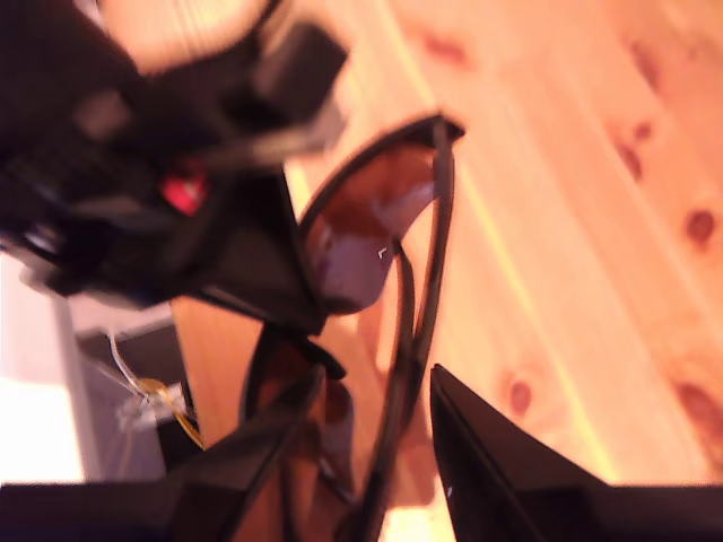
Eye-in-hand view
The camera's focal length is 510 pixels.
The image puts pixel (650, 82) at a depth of 33.7 cm.
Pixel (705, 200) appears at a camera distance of 30.7 cm.
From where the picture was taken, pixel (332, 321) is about 26.5 cm away.
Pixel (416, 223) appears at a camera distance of 28.9 cm.
